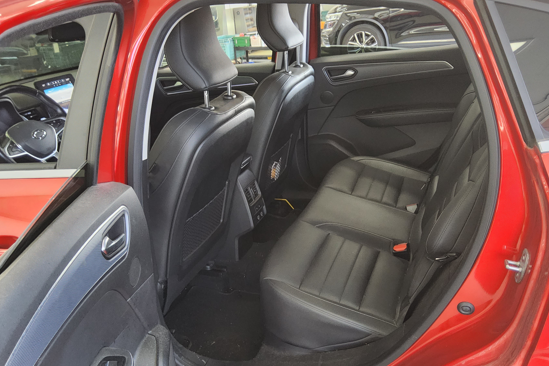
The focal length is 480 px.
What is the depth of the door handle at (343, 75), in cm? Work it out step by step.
Edges: (327, 74), (356, 73)
True size ≈ 13.9 cm
Apparent size = √((356 - 327)² + (74 - 73)²) = 29 px
Depth = focal length × true size / apparent size = 480 × 13.9 / 29 = 230.1 cm
